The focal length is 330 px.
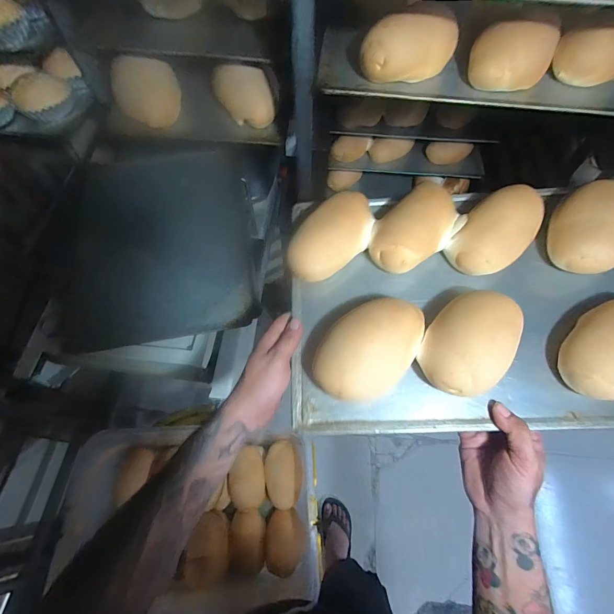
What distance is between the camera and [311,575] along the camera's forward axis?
24.08 inches

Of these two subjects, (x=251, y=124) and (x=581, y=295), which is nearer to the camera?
(x=581, y=295)

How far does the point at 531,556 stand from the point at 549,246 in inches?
14.24

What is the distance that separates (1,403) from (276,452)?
81.1 cm

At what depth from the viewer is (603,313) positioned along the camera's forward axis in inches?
14.65

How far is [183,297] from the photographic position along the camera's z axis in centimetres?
61.5

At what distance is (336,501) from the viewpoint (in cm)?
129.3

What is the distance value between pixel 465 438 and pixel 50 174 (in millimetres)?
1263

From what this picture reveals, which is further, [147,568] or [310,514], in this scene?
[310,514]

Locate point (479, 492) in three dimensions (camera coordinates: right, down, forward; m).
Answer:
(0.192, 0.206, 0.372)

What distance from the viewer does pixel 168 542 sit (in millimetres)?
332

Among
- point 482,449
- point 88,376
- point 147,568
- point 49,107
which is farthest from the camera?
point 88,376

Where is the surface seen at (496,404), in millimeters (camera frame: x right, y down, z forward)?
(207, 106, 366)

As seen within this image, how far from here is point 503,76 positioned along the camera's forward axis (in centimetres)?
40.2

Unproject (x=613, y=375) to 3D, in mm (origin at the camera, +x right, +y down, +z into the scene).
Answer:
(310, 70, 339)

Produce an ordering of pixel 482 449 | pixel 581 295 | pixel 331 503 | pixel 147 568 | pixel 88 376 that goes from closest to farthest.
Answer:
pixel 147 568, pixel 482 449, pixel 581 295, pixel 331 503, pixel 88 376

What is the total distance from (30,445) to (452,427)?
1288mm

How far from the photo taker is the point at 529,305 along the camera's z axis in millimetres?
461

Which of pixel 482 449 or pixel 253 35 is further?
pixel 253 35

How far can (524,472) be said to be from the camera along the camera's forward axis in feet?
1.105

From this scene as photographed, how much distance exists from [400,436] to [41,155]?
157.8 centimetres

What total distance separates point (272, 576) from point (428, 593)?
710 millimetres

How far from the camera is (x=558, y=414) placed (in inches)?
14.36
